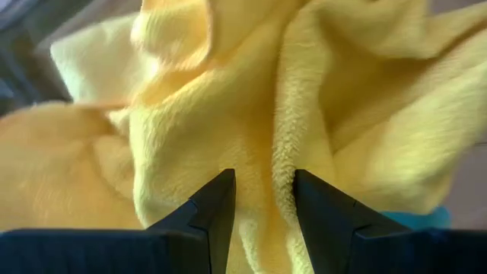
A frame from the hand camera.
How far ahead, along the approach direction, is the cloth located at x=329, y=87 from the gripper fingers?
3.6 cm
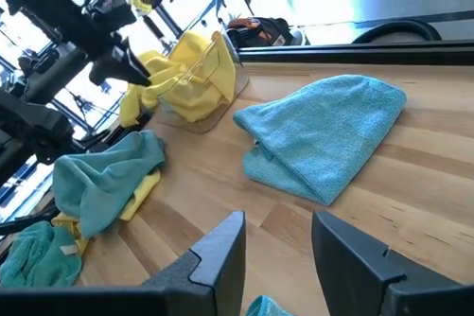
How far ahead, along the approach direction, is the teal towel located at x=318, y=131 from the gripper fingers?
28.5 cm
